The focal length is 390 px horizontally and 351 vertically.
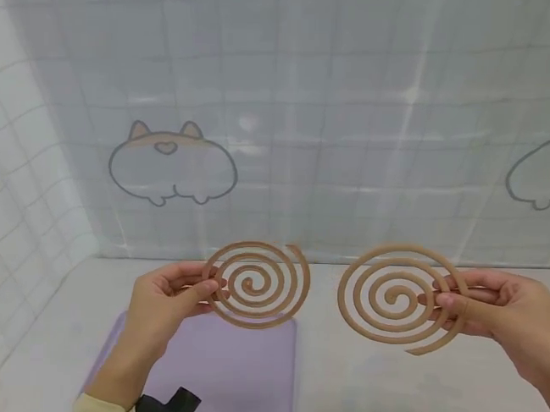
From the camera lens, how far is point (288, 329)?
60.6 centimetres

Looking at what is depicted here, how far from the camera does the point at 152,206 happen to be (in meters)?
0.685

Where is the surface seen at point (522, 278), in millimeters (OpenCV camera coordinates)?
(209, 69, 346)

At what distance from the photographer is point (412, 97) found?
0.539 metres

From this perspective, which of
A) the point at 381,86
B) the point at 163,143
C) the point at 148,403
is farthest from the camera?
the point at 163,143

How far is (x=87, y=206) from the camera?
0.700 meters

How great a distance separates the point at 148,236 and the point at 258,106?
35.7 centimetres

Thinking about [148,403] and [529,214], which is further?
[529,214]

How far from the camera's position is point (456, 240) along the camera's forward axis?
686 millimetres

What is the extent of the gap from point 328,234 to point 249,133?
0.243 metres

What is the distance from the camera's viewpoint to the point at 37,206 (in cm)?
62.7

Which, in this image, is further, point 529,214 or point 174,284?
point 529,214

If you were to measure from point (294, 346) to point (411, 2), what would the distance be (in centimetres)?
51.3

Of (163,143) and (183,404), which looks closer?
(183,404)

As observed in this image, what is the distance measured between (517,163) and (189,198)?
0.504 meters

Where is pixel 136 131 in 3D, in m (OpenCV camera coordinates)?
(-0.208, -0.123, 0.583)

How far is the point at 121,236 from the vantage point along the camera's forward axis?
2.427 ft

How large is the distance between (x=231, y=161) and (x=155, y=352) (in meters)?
0.357

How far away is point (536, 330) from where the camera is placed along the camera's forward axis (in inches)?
11.83

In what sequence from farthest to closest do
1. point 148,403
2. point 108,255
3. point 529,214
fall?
point 108,255 → point 529,214 → point 148,403

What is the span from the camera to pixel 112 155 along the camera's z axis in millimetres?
614

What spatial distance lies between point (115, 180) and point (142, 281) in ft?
1.088

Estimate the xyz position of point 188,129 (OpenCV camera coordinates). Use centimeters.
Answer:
(-12.9, -12.3, 58.0)
